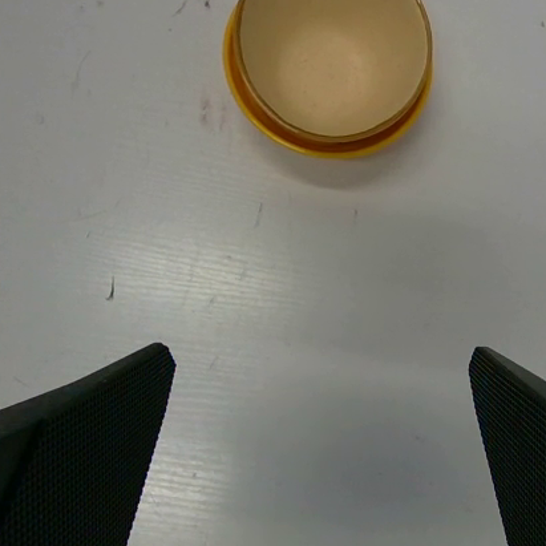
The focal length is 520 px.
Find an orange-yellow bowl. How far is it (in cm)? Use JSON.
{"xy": [328, 51], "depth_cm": 33.7}
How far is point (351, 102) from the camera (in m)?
0.337
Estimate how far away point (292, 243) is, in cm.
34.5
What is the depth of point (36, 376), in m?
0.319
